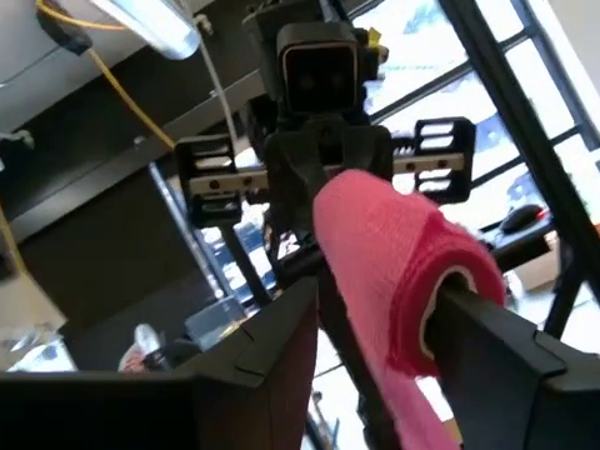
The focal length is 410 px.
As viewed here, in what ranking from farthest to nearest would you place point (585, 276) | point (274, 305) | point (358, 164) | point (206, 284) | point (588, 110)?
point (206, 284) > point (588, 110) > point (585, 276) > point (358, 164) > point (274, 305)

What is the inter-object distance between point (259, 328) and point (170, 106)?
3.67 meters

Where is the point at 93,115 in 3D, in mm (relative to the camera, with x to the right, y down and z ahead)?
(-1757, -932, 3562)

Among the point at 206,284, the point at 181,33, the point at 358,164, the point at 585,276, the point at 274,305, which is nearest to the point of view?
the point at 274,305

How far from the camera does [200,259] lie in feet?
11.40

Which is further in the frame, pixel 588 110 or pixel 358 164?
pixel 588 110

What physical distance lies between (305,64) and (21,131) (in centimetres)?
419.6

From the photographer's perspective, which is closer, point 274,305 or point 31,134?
point 274,305

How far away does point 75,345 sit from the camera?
3.60 meters

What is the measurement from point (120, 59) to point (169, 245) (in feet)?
5.26

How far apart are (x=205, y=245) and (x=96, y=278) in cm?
100.0

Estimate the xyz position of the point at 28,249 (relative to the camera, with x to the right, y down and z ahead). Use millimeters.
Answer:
(-2363, 214, 3661)

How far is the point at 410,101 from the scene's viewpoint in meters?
3.23

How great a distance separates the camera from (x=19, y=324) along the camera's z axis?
3670 mm

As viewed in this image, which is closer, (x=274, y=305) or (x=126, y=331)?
(x=274, y=305)

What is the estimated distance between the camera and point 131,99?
349.1cm

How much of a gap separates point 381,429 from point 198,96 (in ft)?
10.81

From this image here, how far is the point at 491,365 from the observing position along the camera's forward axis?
6.8cm

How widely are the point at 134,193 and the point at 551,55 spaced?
3.46 metres

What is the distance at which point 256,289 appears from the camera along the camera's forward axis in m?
1.08

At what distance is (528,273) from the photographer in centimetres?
285.7

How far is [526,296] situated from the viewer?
2.78 m

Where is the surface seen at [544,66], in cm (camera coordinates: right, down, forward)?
(184.9, -119.7, 292.8)
